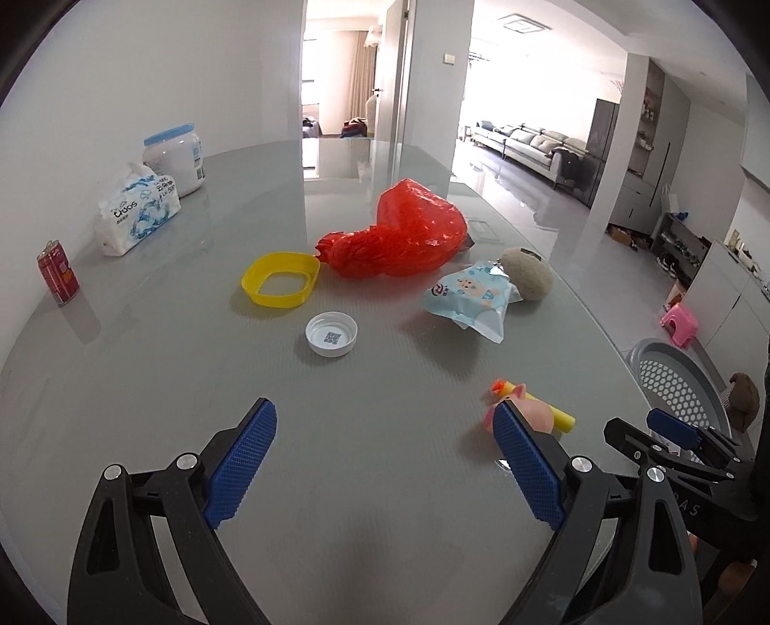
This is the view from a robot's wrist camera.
real distance the beige plush at 528,269 to the white jar at 172,153: 66.2 cm
nearest pick (the white jar, the red plastic bag): the red plastic bag
the white cap aperture needed: 4.1 cm
